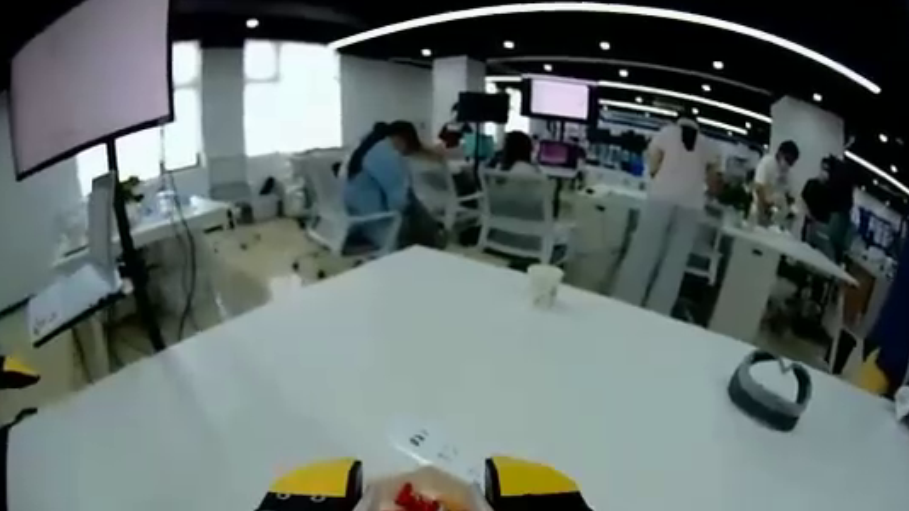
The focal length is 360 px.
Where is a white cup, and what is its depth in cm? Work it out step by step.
Location: (545, 278)
Endpoints: (545, 264), (545, 307)
Apparent size = 307 − 264 = 43 px
Physical size ≈ 8.9 cm
Depth = focal length × physical size ÷ apparent size = 360 × 8.9 ÷ 43 = 74.5 cm
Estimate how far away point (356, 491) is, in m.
0.084
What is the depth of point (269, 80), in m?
4.016
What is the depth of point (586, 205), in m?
2.227
